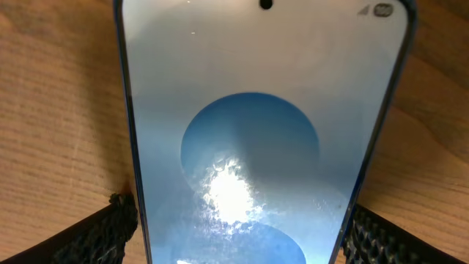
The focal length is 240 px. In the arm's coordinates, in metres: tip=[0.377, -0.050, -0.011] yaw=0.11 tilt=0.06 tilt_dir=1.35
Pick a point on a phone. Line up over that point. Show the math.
Phone: pixel (261, 77)
Spot straight below the gripper: (233, 216)
Offset right in the image ≈ 0.007 m
Offset up in the image ≈ 0.056 m
Image right, in the arm's axes = (cos(yaw), sin(yaw)) = (cos(0.11), sin(0.11)) = (0.994, 0.110)
Image up, in the arm's axes = (-sin(yaw), cos(yaw)) = (-0.110, 0.994)
Move = offset right · image right + offset up · image up = 0.007 · (0.994, 0.110) + 0.056 · (-0.110, 0.994) = (0.001, 0.056) m
Target = tip + move = (0.377, -0.050) + (0.001, 0.056) = (0.378, 0.006) m
Length of the move = √(0.001² + 0.056²) = 0.056 m
Lined up already (within 0.02 m)? 0.056 ≥ 0.02, so no
